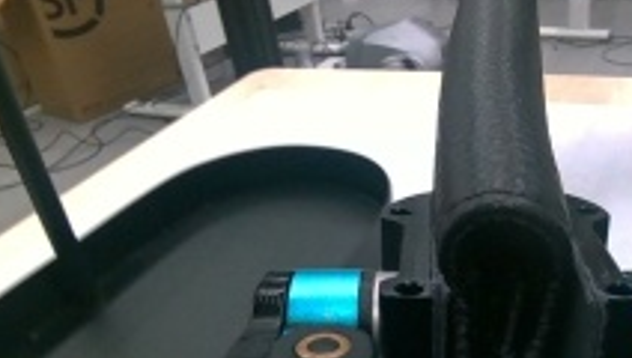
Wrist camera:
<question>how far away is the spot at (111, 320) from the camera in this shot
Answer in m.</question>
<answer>Close to 0.35 m.</answer>
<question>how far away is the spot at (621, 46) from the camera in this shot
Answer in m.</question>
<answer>Close to 2.39 m.</answer>
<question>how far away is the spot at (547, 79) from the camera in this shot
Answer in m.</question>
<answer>Close to 0.59 m.</answer>
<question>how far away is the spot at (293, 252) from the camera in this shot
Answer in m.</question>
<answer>Close to 0.38 m.</answer>
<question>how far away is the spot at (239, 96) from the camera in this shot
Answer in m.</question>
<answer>Close to 0.69 m.</answer>
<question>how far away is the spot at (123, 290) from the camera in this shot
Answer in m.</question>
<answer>Close to 0.38 m.</answer>
